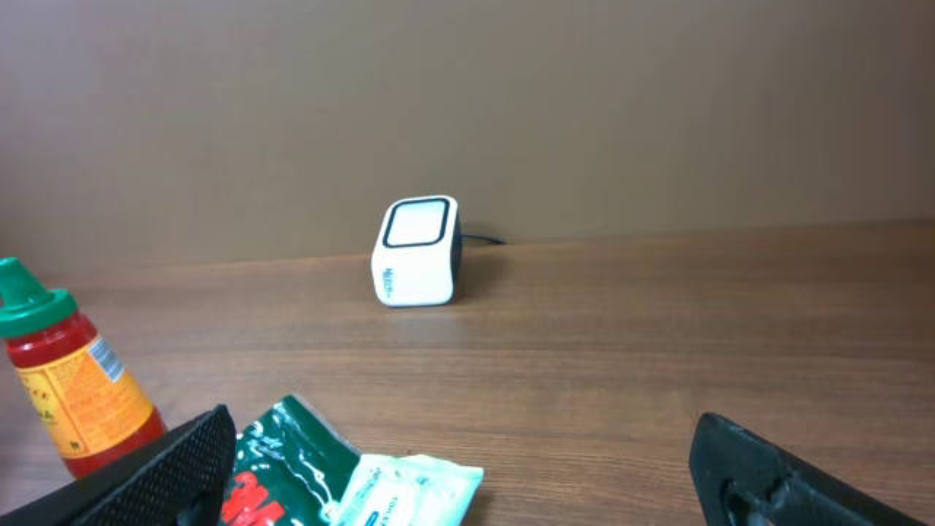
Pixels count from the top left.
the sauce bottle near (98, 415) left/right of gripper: left
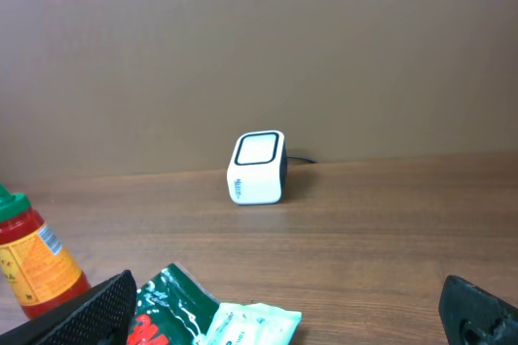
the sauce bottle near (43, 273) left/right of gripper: left
